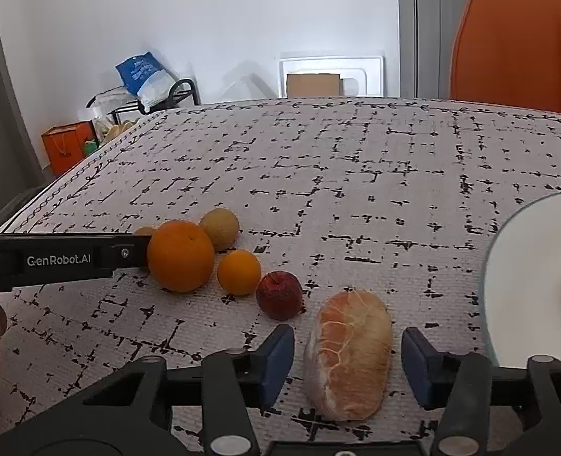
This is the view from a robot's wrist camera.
In camera coordinates, the surface at (x=141, y=176) has a depth of 14.6in.
In camera coordinates, the surface at (x=445, y=133) has a depth of 13.2in.
In camera coordinates, the surface at (x=243, y=106) has a depth of 19.5in.
In camera coordinates, the surface at (x=478, y=27) has a depth of 20.6in.
In camera coordinates, the surface at (x=130, y=66) has a depth of 66.6in.
In camera coordinates, the surface at (x=93, y=206) has a depth of 13.2in.
